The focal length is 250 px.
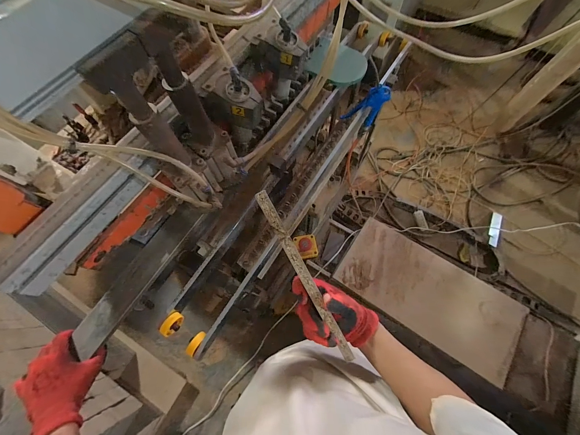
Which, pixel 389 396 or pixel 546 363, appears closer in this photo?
pixel 389 396

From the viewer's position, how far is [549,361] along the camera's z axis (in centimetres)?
95.0

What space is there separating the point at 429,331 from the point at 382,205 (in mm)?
749

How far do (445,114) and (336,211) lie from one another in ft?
3.65

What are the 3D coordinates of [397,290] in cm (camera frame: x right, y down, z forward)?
(48.3, 32.7, 111.9)

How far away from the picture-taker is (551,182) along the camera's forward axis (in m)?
1.43

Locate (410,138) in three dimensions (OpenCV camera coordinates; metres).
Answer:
(0.854, -0.558, 1.773)

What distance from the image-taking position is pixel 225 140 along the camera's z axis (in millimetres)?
449

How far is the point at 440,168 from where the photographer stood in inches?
63.85

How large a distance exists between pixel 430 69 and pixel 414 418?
2.15 m

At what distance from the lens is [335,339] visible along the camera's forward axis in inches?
14.34

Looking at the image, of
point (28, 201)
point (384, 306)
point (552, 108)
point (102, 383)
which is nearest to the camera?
point (28, 201)

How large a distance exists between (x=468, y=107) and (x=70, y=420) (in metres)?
2.33

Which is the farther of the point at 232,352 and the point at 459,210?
the point at 459,210

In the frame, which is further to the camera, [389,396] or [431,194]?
[431,194]

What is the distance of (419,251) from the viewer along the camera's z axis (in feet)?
3.84

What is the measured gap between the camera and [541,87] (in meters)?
1.19

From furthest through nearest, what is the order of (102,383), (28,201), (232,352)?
1. (232,352)
2. (102,383)
3. (28,201)

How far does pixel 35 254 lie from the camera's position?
34.3 cm

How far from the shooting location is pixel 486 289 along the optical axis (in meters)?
1.07

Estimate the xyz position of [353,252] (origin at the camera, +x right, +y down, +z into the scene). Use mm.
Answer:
(303, 170, 1198)

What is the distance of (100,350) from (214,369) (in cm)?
96.4

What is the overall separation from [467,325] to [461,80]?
1599 millimetres
